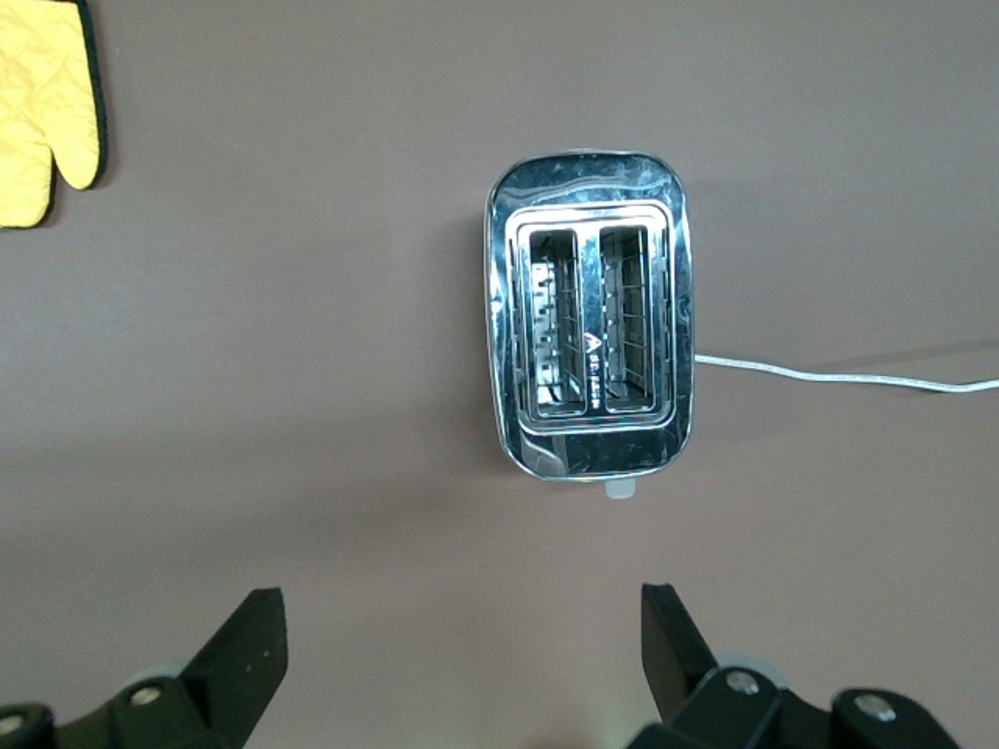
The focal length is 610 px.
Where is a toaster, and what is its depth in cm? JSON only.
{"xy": [587, 245], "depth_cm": 44.7}
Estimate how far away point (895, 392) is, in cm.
64.2
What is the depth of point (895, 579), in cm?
66.8
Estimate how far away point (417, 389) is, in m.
0.645
